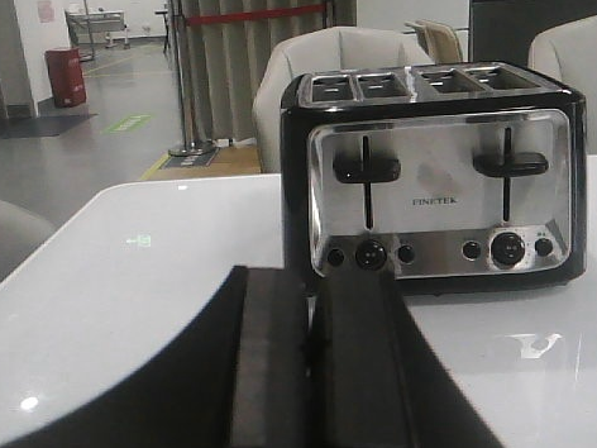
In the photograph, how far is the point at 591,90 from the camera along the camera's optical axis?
135.8 centimetres

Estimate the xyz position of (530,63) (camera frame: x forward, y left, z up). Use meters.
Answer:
(1.336, -0.511, 0.352)

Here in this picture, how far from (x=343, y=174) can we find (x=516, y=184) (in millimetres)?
143

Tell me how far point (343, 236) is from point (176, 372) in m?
0.452

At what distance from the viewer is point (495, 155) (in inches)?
19.60

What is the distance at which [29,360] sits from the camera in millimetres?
517

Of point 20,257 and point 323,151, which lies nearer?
point 323,151

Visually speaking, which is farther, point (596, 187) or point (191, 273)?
point (596, 187)

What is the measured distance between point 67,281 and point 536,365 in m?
0.452

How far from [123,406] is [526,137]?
1.550 feet

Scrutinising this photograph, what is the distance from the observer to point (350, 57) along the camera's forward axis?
1.576 meters

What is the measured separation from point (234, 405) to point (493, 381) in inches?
15.58

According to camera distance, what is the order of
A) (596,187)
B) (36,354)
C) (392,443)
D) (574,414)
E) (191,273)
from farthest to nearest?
(596,187) → (191,273) → (36,354) → (574,414) → (392,443)

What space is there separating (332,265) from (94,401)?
1.519 ft

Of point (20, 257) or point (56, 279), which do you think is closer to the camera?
point (56, 279)

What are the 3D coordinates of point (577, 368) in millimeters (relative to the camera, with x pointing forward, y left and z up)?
(445, -196, -101)

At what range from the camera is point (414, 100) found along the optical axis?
501 mm

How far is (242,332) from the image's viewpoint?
0.097m

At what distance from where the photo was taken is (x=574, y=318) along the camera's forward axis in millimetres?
506

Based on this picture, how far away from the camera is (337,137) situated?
19.65 inches

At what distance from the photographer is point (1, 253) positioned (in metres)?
0.748

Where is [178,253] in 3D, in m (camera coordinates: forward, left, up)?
(0.691, 0.131, -0.032)

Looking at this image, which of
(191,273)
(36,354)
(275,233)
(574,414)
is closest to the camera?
(574,414)
